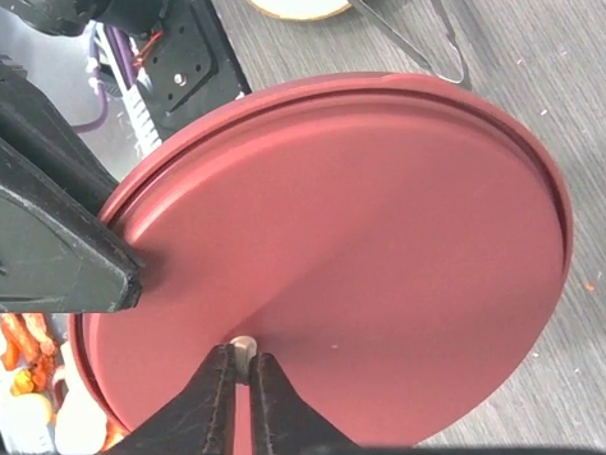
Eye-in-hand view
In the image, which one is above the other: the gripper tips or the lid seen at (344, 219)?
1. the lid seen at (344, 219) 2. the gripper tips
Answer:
1
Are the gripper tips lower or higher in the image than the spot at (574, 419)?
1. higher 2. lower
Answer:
1
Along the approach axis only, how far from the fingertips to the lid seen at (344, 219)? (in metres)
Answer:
0.013 m.
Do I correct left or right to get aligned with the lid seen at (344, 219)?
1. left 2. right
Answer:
2
